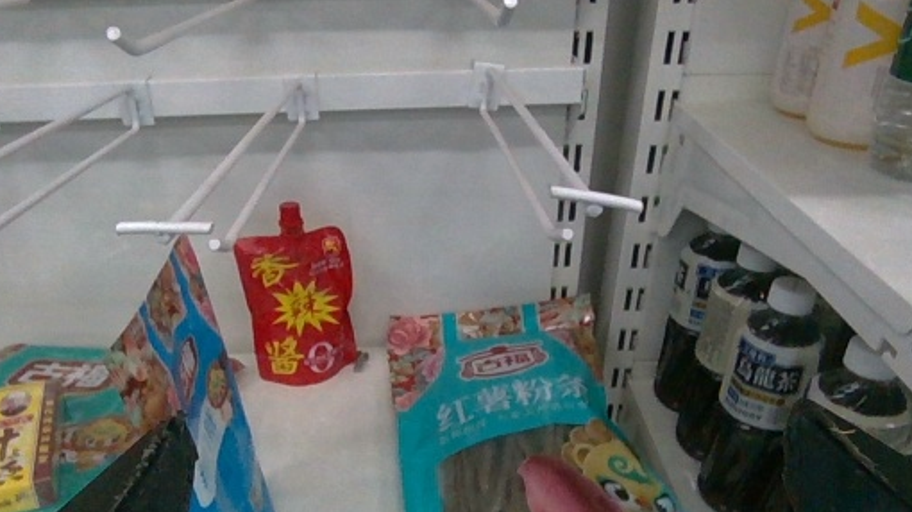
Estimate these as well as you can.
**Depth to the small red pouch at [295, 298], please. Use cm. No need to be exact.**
About 64 cm

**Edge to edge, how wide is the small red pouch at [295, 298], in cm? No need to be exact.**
About 10 cm

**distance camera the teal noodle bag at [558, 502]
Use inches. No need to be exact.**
About 19 in

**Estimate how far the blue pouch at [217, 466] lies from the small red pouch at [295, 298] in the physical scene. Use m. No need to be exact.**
About 0.23 m

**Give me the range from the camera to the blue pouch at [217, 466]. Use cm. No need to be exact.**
About 44 cm

